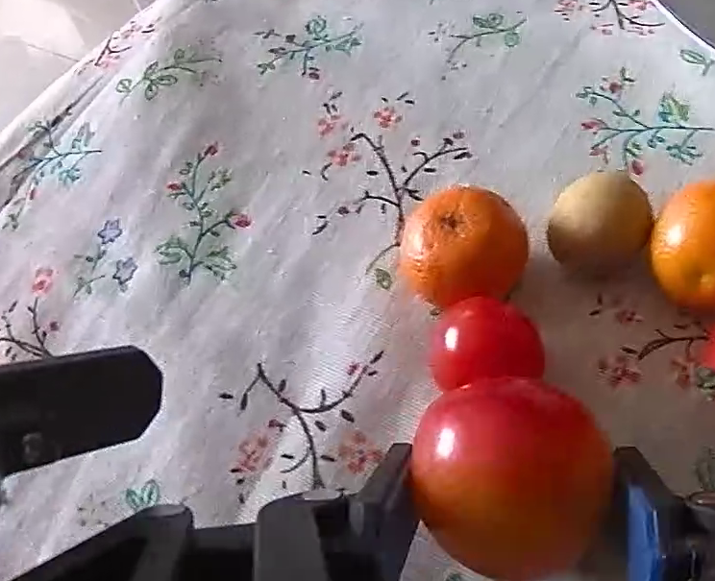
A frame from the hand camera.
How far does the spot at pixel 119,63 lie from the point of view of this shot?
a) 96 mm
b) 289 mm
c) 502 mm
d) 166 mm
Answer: b)
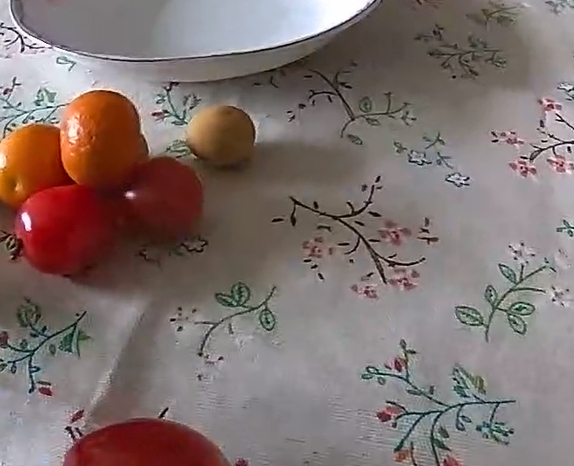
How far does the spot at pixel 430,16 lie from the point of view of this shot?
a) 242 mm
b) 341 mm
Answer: b)
